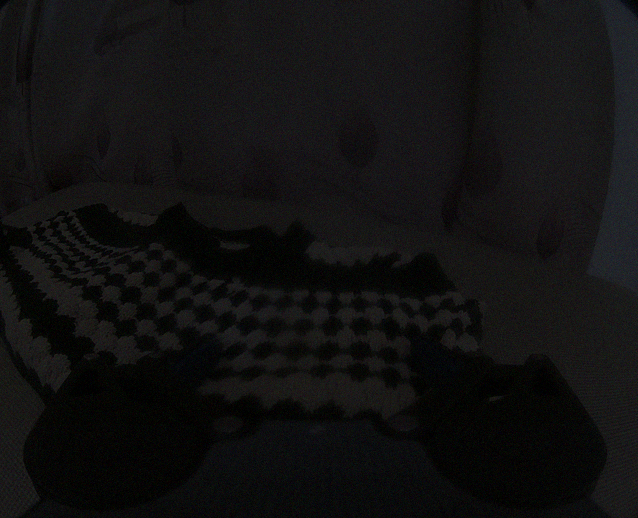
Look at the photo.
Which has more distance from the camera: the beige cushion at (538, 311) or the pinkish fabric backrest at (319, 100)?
pinkish fabric backrest

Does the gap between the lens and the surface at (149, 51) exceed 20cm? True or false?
true

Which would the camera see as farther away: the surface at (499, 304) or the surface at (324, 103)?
surface at (324, 103)

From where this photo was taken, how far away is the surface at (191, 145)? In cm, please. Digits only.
39.4

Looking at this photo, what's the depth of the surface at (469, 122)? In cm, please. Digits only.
28.9

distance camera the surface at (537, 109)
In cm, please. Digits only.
23.1

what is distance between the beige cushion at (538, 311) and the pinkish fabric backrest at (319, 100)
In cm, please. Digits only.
33.7

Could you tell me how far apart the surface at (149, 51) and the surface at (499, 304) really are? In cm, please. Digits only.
59.3

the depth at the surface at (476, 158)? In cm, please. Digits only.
29.0

